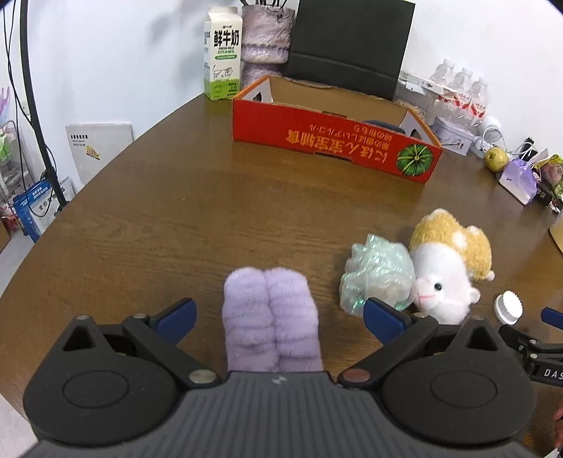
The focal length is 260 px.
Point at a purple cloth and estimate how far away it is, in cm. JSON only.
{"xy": [270, 317], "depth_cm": 15.2}
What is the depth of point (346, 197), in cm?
32.1
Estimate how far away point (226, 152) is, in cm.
36.8
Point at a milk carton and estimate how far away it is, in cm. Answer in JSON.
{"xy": [223, 23], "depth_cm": 42.0}
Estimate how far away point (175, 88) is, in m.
0.69
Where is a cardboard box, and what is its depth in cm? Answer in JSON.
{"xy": [305, 116], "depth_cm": 34.6}
